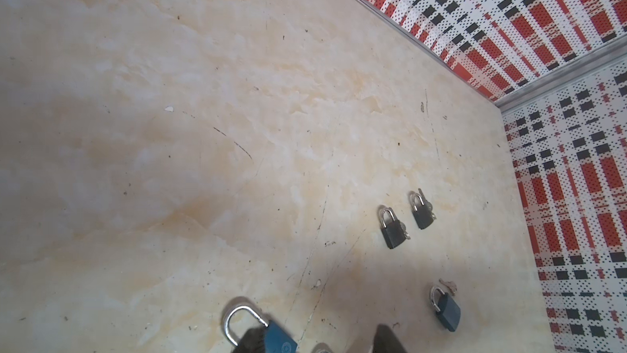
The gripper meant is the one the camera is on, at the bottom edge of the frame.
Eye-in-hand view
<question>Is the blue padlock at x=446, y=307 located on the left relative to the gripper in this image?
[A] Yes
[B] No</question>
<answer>B</answer>
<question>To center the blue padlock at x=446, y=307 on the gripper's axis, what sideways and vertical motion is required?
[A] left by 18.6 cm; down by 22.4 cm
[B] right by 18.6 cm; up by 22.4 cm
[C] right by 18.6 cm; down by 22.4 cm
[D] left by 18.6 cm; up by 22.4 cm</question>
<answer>C</answer>
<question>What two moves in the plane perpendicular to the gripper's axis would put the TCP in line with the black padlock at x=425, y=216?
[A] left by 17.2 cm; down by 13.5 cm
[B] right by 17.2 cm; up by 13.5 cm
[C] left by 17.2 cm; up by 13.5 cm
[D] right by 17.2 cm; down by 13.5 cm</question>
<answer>D</answer>
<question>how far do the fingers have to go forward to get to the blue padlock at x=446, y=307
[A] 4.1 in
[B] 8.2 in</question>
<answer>B</answer>
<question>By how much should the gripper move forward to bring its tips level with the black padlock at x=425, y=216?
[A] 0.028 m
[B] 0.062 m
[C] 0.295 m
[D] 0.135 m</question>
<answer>C</answer>
